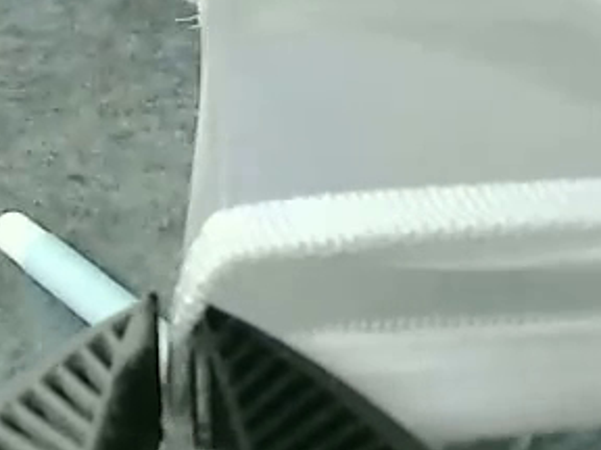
> depth of the white pen at x=61, y=271
(A) 25 centimeters
(B) 37 centimeters
(C) 16 centimeters
(A) 25 centimeters
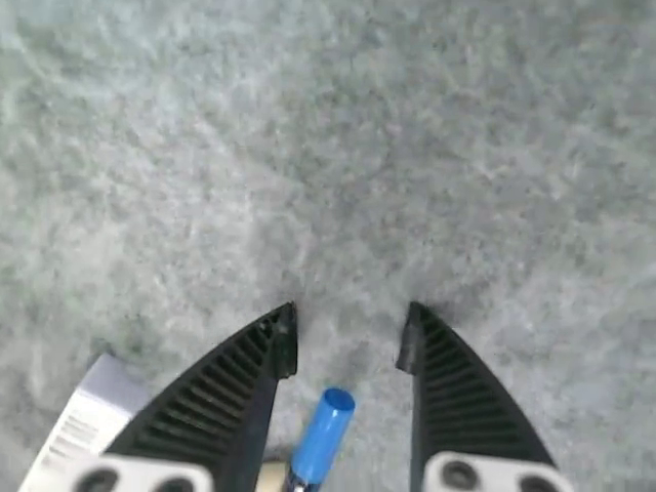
> depth of the blue marker at x=321, y=420
(A) 7 centimeters
(B) 12 centimeters
(B) 12 centimeters
